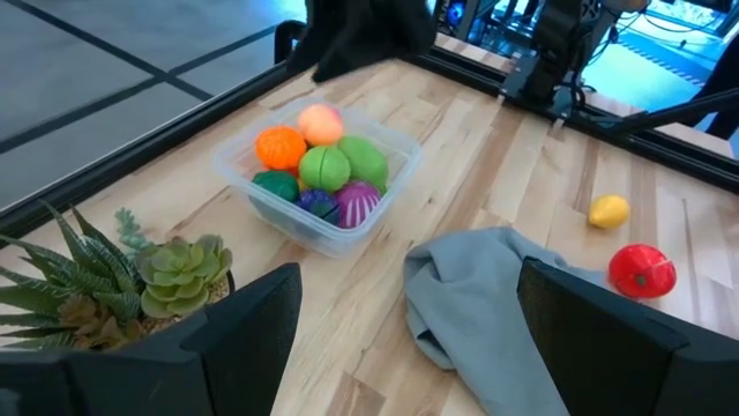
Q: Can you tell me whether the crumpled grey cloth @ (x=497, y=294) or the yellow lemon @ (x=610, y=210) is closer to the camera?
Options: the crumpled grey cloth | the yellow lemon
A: the crumpled grey cloth
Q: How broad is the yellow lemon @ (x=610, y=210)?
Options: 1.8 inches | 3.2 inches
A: 1.8 inches
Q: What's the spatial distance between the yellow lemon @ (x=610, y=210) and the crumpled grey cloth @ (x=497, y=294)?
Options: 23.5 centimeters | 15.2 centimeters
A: 23.5 centimeters
